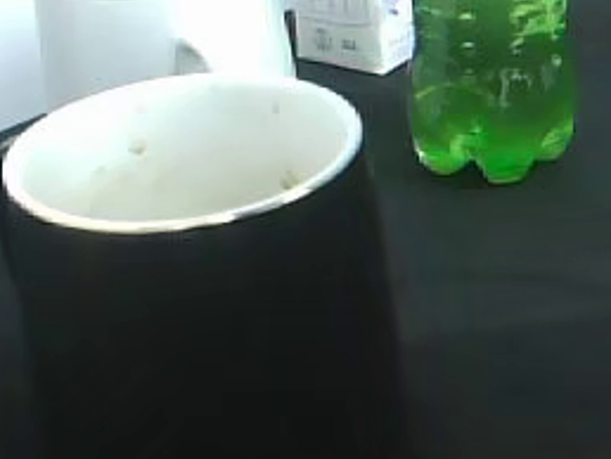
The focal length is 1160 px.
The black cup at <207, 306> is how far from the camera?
Around 23.0 centimetres.
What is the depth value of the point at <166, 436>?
24.0 centimetres or so.
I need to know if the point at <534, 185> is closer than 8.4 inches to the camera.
No.
